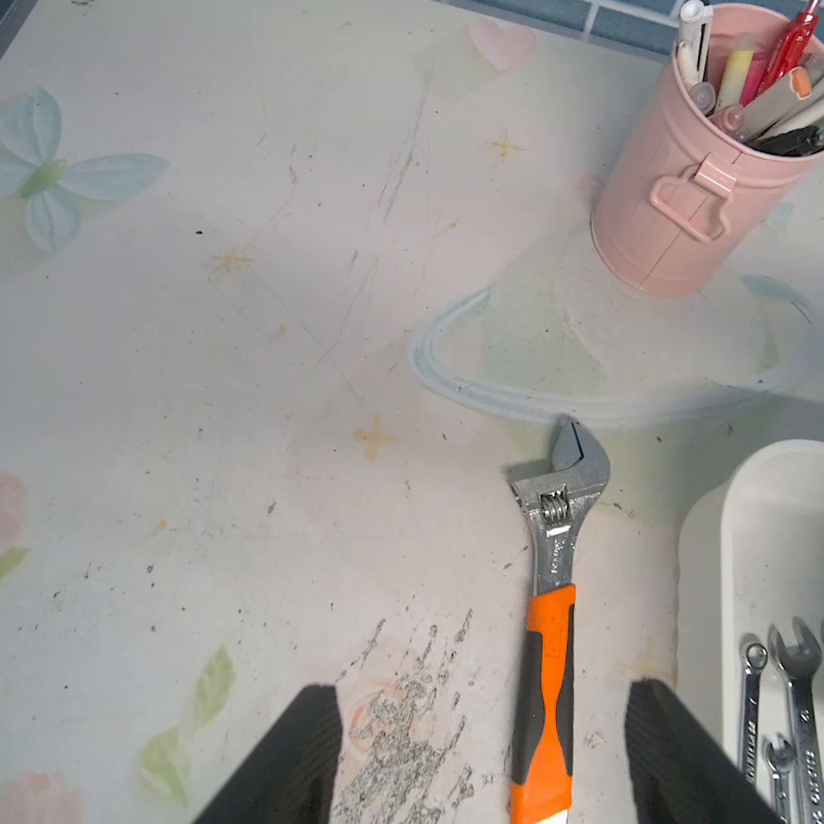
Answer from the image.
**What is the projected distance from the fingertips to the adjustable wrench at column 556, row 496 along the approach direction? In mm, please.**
163 mm

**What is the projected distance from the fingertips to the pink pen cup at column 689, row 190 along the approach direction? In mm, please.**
217 mm

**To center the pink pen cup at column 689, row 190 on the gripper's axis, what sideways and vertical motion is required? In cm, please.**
Right 10.6 cm / up 5.5 cm

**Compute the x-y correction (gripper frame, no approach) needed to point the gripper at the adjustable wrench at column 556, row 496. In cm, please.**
Right 4.0 cm / down 8.6 cm

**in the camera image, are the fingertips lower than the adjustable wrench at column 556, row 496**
Yes

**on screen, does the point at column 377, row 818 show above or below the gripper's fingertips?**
Below

